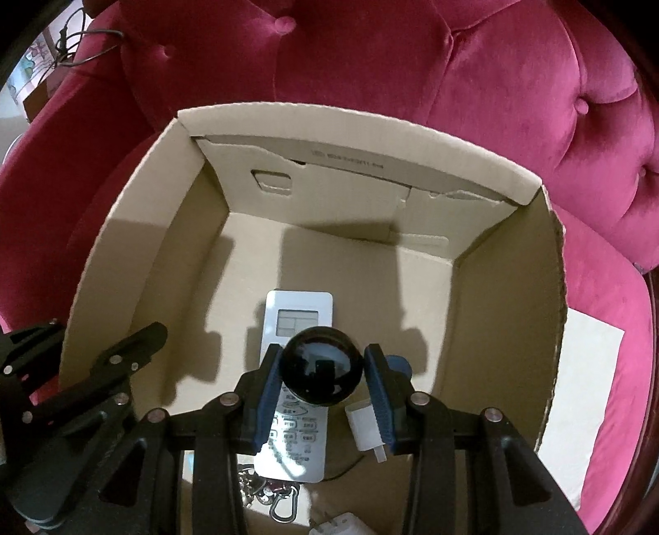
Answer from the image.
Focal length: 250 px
A scan reads the image's pixels row by row starting from the bottom. Which does it reach first, the white remote or the dark ball?
=> the white remote
After a horizontal flip of this frame, like a selfie preview, where would the cardboard box at pixel (433, 242) appear: right or left?
=> left
